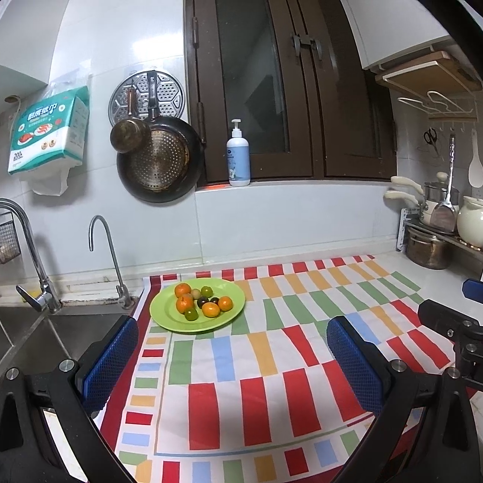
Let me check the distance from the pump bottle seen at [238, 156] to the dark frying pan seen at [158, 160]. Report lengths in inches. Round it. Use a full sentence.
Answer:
A straight line from the pump bottle seen at [238, 156] to the dark frying pan seen at [158, 160] would be 8 in long.
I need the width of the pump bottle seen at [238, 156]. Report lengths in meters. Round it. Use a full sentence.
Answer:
The estimated width of the pump bottle seen at [238, 156] is 0.06 m.
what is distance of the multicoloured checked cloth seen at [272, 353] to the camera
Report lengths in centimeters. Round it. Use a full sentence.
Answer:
From where the picture was taken, the multicoloured checked cloth seen at [272, 353] is about 36 cm away.
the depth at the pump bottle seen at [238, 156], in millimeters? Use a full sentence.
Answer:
From the viewpoint of this photo, the pump bottle seen at [238, 156] is 562 mm away.
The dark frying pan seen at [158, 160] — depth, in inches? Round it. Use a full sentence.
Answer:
The estimated depth of the dark frying pan seen at [158, 160] from the camera is 19 in.
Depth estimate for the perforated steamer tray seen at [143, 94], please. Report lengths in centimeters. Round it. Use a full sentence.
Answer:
Measured from the camera, the perforated steamer tray seen at [143, 94] is 46 cm away.
